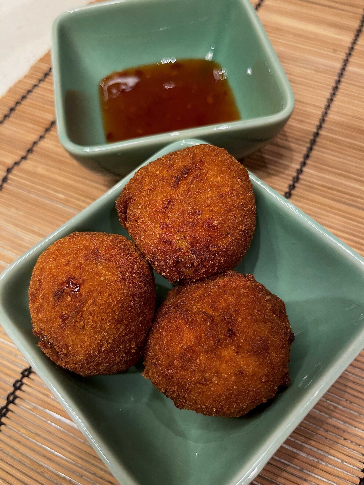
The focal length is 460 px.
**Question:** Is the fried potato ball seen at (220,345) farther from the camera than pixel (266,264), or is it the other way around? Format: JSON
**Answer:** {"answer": "pixel (266,264)"}

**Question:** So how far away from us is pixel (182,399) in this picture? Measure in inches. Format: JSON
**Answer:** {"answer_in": 6.0}

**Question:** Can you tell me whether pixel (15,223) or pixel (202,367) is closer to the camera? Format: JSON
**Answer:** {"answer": "pixel (202,367)"}

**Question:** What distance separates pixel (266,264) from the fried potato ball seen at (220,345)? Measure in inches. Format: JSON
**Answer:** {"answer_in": 1.9}

